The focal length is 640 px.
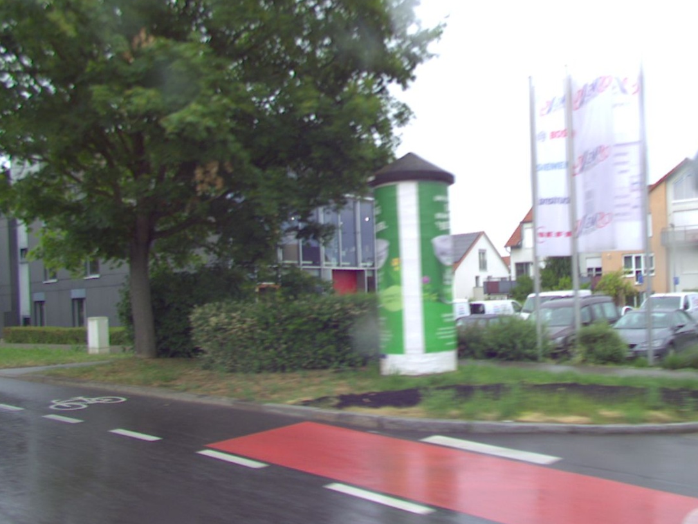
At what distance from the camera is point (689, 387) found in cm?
781

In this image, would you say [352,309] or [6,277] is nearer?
[352,309]

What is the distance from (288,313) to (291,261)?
1275 mm

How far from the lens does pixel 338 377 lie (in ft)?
33.9

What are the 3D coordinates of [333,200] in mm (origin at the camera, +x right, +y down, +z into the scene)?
(-275, -1187, 13054)

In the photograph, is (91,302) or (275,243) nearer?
(275,243)

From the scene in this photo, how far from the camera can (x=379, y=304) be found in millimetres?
9943

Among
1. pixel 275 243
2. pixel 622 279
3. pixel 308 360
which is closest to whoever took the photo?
pixel 308 360

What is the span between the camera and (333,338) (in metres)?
11.2

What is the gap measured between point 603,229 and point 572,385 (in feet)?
20.3

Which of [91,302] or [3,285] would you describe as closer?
[91,302]

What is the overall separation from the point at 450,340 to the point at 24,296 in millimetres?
31921

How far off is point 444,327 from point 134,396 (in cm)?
487

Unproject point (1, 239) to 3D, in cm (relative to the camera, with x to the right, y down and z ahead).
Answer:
(-1793, -105, 3666)

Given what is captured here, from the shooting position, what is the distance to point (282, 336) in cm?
1119

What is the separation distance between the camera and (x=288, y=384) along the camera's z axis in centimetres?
983

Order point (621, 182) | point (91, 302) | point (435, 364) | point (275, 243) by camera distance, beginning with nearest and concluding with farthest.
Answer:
point (435, 364), point (275, 243), point (621, 182), point (91, 302)

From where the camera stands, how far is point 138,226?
44.2ft

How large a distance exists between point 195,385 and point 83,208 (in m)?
4.34

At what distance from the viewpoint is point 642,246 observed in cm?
1288

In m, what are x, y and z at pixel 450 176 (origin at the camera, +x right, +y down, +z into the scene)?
(1.57, -1.27, 9.83)

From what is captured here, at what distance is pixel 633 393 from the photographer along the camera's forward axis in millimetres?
6793

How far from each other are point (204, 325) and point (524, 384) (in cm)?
623
